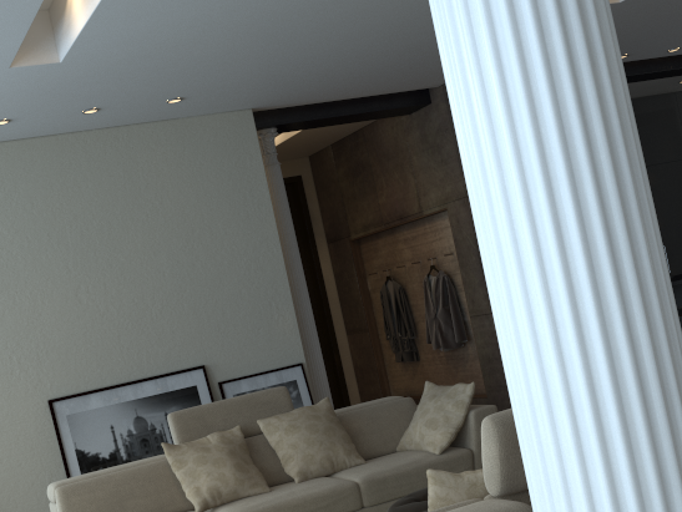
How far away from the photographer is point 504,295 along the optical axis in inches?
41.6

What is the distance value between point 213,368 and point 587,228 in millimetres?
7353

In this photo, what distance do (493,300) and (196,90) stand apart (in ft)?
21.9

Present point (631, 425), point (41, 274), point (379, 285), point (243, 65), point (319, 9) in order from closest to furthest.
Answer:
1. point (631, 425)
2. point (319, 9)
3. point (243, 65)
4. point (41, 274)
5. point (379, 285)

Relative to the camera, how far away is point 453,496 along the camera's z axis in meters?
3.52

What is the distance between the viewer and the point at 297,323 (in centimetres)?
856

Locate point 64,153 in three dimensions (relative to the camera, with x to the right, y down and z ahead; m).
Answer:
(-2.00, -0.74, 7.95)

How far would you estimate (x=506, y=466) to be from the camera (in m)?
3.39

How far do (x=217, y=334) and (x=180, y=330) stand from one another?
11.5 inches

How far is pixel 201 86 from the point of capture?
24.5ft

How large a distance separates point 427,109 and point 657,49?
2172 millimetres

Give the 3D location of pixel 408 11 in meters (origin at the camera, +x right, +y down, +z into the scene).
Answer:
(0.40, -1.46, 6.73)

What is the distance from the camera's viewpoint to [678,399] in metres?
1.02

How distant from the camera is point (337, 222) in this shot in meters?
11.7

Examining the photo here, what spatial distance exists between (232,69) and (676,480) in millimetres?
6408

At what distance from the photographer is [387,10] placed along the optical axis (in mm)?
6591

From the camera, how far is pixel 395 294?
10886mm

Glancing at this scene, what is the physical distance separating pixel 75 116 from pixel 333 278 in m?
4.92

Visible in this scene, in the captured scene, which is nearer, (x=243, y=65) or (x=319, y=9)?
(x=319, y=9)

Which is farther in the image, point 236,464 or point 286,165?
point 286,165

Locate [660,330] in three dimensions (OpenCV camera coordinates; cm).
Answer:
(29, 7, 103)

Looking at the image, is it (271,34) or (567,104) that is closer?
(567,104)

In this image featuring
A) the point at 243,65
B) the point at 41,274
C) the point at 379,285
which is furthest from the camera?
the point at 379,285
